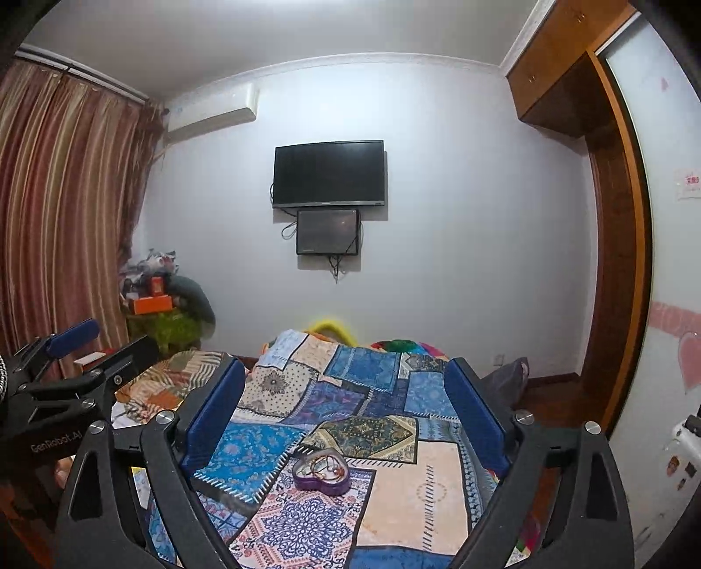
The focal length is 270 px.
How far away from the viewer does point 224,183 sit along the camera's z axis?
5.947 ft

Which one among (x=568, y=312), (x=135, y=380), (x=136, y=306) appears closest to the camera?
(x=135, y=380)

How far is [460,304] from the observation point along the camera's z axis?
1.681 metres

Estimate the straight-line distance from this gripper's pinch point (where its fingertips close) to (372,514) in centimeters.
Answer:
36.0

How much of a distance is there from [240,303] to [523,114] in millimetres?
2562

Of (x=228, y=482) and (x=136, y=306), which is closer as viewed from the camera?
(x=228, y=482)

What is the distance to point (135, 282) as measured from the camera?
158.0 cm

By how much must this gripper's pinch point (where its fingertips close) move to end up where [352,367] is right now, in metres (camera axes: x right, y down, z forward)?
(0.039, 0.260, 0.865)

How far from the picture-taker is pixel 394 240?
1.690m

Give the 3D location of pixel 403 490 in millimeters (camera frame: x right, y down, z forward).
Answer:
(108, 349, 364)

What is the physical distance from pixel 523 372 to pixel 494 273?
2.299 ft

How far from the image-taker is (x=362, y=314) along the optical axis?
1.783 metres

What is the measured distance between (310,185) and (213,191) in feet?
2.679

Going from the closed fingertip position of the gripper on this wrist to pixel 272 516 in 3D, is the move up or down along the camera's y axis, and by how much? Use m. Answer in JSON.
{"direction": "down", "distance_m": 0.329}

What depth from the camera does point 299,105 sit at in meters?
1.658

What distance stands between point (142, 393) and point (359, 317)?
4.478 feet

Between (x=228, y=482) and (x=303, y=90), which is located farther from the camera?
(x=303, y=90)

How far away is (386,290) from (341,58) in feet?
6.097

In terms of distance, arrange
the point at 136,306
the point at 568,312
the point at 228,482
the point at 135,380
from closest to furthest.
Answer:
the point at 228,482, the point at 135,380, the point at 136,306, the point at 568,312

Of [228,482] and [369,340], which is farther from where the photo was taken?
[369,340]

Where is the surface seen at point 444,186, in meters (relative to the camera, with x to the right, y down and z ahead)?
(0.673, -0.676, 1.596)

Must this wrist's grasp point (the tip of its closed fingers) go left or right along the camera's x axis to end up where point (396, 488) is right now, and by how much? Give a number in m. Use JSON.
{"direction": "right", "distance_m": 0.095}

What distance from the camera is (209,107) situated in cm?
161.5

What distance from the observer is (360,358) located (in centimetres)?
103.7

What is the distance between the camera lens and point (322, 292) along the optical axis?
70.95 inches

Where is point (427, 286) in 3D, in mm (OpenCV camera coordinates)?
(557, -22, 1697)

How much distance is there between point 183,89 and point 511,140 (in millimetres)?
2828
